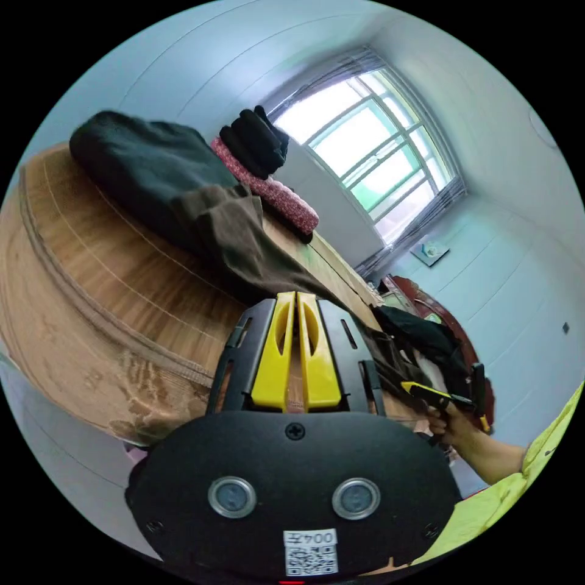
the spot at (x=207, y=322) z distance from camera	5.9 in
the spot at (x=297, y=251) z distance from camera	22.4 in
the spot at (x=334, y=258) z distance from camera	48.9 in
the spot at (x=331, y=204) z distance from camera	80.1 in
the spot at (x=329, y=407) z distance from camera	2.4 in
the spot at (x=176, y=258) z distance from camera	6.4 in
